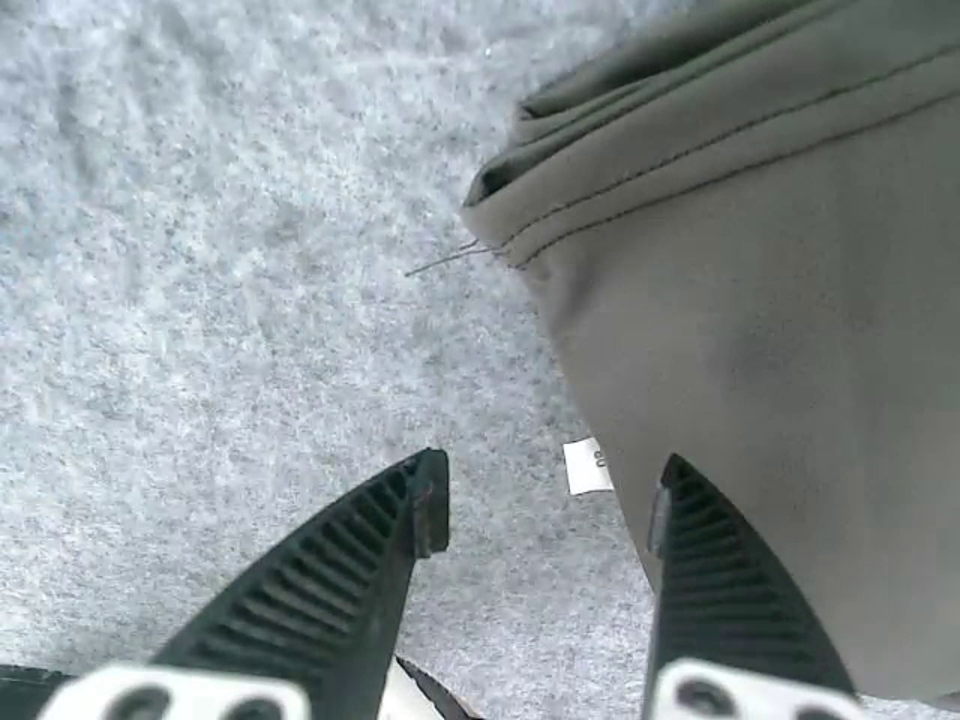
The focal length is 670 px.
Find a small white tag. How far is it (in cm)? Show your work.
Location: (588, 473)
Edge pixels: (583, 440), (591, 491)
Span in the image = √((591 - 583)² + (491 - 440)²) = 52 px
Actual span ≈ 1.4 cm
Distance from the camera = focal length × actual span / span in the image = 670 × 1.4 / 52 = 18.0 cm
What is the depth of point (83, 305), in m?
0.184
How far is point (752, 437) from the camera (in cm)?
15.1
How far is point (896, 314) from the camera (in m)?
0.128
